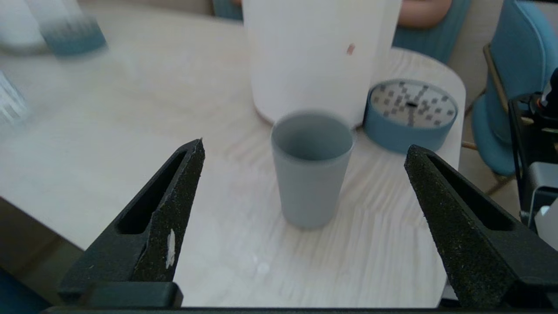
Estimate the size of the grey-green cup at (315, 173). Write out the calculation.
Real span ≈ 13.0 cm
Endpoints: (309, 110), (321, 226)
Apparent span = √((321 - 309)² + (226 - 110)²) = 117 px
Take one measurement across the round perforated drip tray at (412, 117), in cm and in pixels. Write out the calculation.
Real span ≈ 11.6 cm
Endpoints: (366, 109), (453, 124)
Apparent span = √((453 - 366)² + (124 - 109)²) = 88 px
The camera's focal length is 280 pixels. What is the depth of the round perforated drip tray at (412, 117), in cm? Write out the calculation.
Depth = focal length · real span / apparent span = 280 · 11.6 / 88 = 36.9 cm
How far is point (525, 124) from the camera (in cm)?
51.2
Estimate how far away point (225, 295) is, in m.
0.28
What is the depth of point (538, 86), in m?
0.68
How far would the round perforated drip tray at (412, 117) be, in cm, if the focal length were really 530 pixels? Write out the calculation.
Depth = focal length · real span / apparent span = 530 · 11.6 / 88 = 69.9 cm
